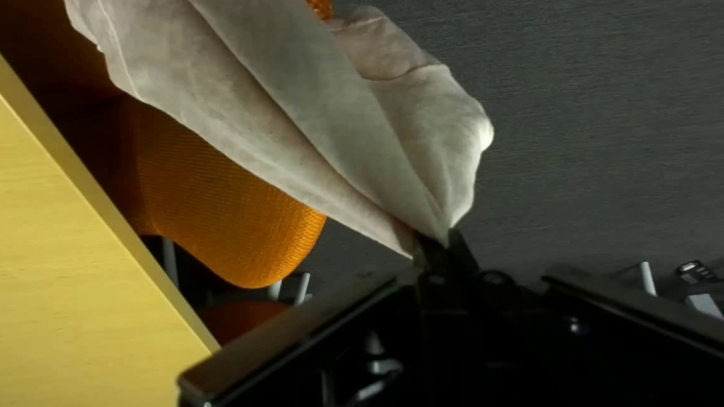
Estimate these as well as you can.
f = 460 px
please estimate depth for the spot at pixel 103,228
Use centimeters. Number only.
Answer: 46.7
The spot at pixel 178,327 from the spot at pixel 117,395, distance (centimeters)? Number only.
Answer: 31.0
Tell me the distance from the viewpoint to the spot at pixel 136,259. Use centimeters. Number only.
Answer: 51.2
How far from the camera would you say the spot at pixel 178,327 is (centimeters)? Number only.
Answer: 63.6
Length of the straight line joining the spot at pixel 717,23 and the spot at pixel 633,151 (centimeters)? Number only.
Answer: 34.8
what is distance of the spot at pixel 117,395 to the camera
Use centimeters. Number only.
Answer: 81.9
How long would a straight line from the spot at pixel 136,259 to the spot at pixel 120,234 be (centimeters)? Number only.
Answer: 3.9
